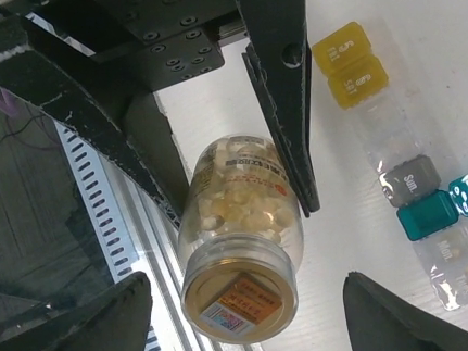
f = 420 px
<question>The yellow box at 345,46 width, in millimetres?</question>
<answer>About 28 mm across.</answer>
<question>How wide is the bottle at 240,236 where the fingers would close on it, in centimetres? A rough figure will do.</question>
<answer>Looks like 5 cm.</answer>
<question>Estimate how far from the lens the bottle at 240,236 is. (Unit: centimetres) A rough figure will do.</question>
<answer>Looks like 14 cm.</answer>
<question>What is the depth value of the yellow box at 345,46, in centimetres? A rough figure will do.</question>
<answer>About 32 cm.</answer>
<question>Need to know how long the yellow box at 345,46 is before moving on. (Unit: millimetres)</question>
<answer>I'd put the yellow box at 345,46 at 41 mm.</answer>
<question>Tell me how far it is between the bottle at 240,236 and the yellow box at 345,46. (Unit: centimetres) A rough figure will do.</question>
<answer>I'd say 24 cm.</answer>
